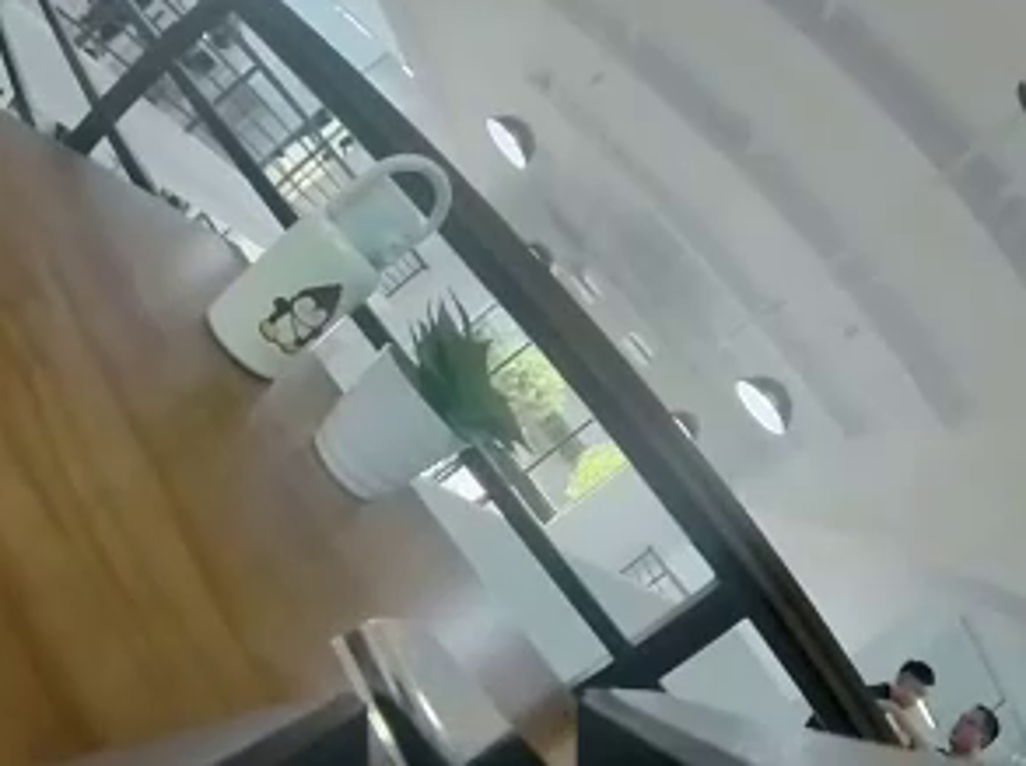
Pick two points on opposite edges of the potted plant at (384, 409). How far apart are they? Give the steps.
Real size ≈ 14.4 cm
Opposite edges: (315, 435), (489, 371)
Size in the image = sqrt((489 - 315)^2 + (435 - 371)^2) = 185 px
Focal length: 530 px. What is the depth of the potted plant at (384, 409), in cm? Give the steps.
Depth = focal length * real size / size in the image = 530 * 14.4 / 185 = 41.3 cm
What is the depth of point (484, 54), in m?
4.229
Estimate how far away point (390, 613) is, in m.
0.332
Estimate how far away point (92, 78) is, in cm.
87.1
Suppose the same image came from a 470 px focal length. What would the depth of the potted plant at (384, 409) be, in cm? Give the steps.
Depth = focal length * real size / size in the image = 470 * 14.4 / 185 = 36.6 cm
